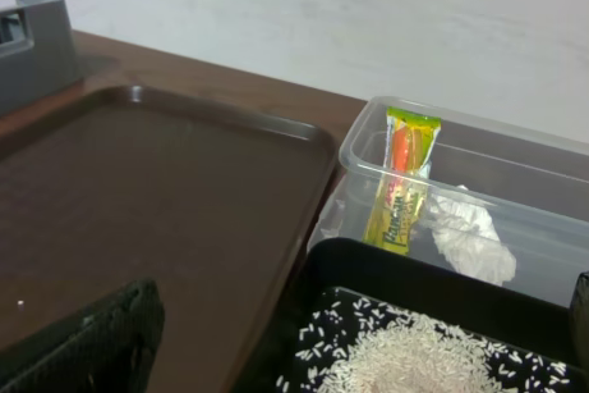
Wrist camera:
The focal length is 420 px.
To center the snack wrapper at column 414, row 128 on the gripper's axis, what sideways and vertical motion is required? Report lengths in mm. Move 46 mm right and 49 mm down.
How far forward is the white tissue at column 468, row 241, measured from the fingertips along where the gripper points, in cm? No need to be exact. 20 cm more.
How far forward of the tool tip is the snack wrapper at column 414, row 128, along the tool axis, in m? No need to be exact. 0.26 m.
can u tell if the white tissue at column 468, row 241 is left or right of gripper Confirmed: right.
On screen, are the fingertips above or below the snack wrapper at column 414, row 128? In the picture, the fingertips are below the snack wrapper at column 414, row 128.
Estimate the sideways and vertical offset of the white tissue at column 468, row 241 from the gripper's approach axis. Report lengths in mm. It's 86 mm right and 123 mm down in the gripper's frame.
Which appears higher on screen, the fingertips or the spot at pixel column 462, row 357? The fingertips are higher in the photo.
